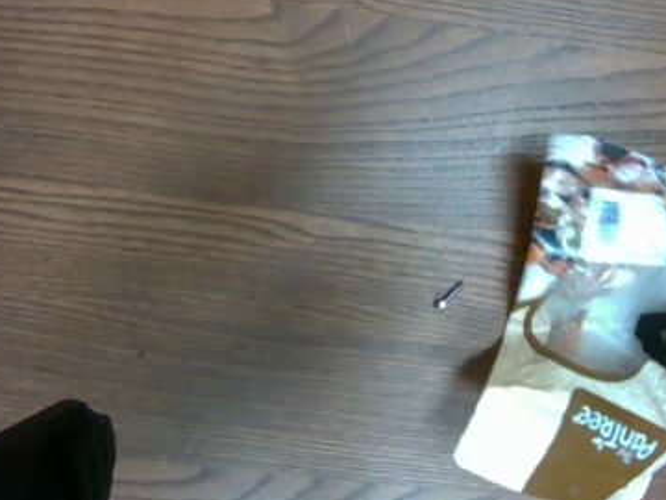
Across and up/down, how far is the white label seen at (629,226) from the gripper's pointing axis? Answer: 12.8cm right; 7.0cm down.
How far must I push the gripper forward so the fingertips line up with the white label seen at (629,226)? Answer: Roughly 21.9cm.
